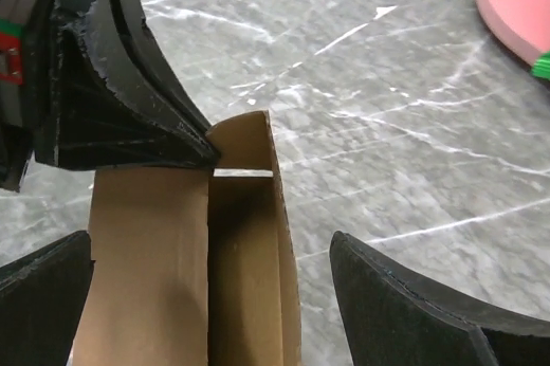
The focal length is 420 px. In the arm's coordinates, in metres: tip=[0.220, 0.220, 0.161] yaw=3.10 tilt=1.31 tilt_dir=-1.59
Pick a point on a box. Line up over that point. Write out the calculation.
Box: pixel (191, 309)
Spot straight below the gripper: (225, 290)
Gap right in the image ≈ -0.013 m
Gap up in the image ≈ -0.016 m
Image right, in the arm's axes = (cos(yaw), sin(yaw)) = (cos(3.10), sin(3.10)) = (-0.999, 0.042)
Image up, in the arm's axes = (-sin(yaw), cos(yaw)) = (-0.042, -0.999)
Move = gap right × image right + gap up × image up = -0.013 × (-0.999, 0.042) + (-0.016) × (-0.042, -0.999) = (0.014, 0.015) m
Goal = tip + move = (0.220, 0.220) + (0.014, 0.015) = (0.234, 0.235) m
Distance to move = √(0.014² + 0.015²) = 0.021 m
Lined up before the move (within 0.02 m)? 0.021 ≥ 0.02, so no
